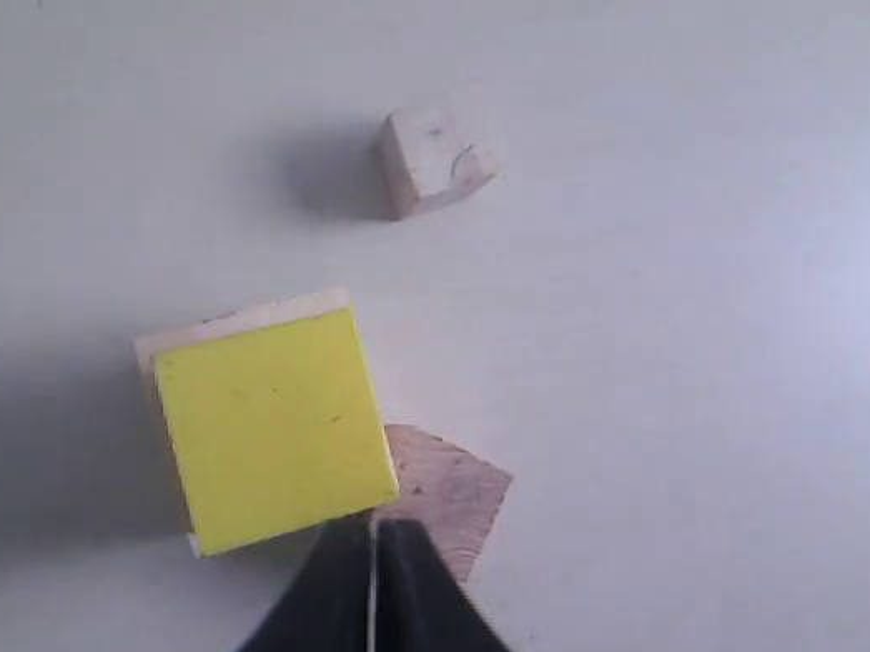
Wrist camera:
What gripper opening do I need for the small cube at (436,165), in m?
0.046 m.
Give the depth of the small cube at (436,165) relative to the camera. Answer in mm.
366 mm.
